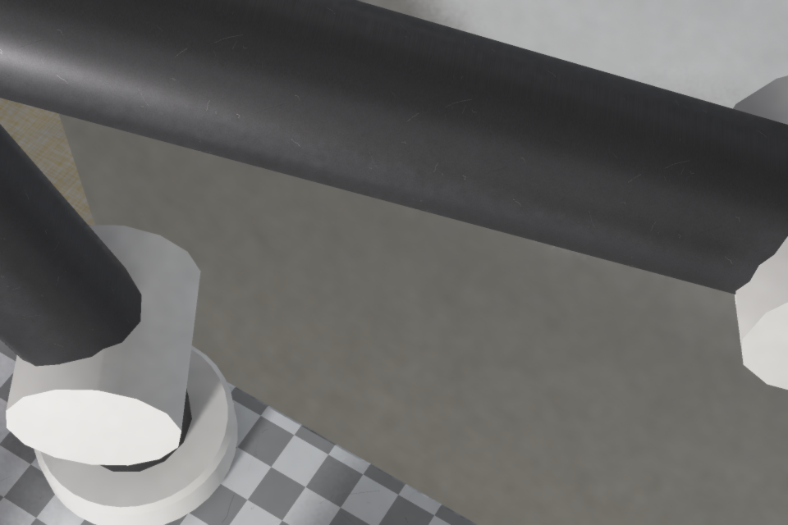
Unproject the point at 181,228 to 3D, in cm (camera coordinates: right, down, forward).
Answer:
(-25.9, -4.2, 166.3)

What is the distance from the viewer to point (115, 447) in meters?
0.854

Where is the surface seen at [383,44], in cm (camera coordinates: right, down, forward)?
(-0.4, -9.1, 56.8)

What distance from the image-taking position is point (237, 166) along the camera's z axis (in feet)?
4.806

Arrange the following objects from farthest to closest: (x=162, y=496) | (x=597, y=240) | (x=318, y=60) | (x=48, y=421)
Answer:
(x=162, y=496) > (x=48, y=421) > (x=597, y=240) > (x=318, y=60)

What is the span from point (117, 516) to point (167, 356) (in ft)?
0.500

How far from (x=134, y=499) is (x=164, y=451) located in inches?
3.09

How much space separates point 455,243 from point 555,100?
29.96 inches

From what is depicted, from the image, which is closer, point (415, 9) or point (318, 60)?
point (318, 60)

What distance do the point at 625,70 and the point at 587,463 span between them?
2.106 feet

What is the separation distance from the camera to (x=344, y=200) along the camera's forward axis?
1.393 m

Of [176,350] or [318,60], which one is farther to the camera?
[176,350]

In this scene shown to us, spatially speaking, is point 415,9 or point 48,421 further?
point 415,9

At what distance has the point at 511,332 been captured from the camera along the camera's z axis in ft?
4.618

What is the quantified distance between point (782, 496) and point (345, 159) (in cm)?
92.4

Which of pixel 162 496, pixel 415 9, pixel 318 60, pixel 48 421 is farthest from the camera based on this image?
pixel 415 9

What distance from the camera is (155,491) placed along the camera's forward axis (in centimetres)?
92.0

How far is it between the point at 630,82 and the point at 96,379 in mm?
367

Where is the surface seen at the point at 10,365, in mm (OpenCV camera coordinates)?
(-285, 76, 1012)

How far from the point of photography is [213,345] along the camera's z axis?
1902 mm

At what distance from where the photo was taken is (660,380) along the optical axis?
51.87 inches

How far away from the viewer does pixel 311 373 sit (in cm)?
178.2

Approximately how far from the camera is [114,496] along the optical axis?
3.013 feet
